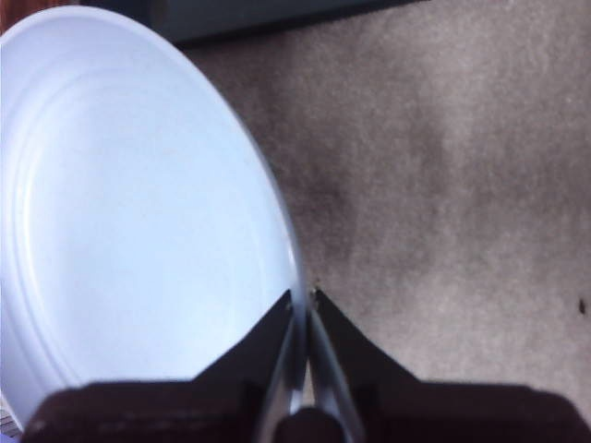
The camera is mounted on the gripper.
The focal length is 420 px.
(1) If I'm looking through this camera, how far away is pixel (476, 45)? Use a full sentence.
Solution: Pixel (476, 45) is at a depth of 0.175 meters.
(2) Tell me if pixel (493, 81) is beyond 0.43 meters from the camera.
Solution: nope
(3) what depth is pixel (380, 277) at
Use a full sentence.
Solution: In camera coordinates, pixel (380, 277) has a depth of 0.191 meters.
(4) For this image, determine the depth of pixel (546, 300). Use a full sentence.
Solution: The z-distance from the camera to pixel (546, 300) is 0.161 meters.
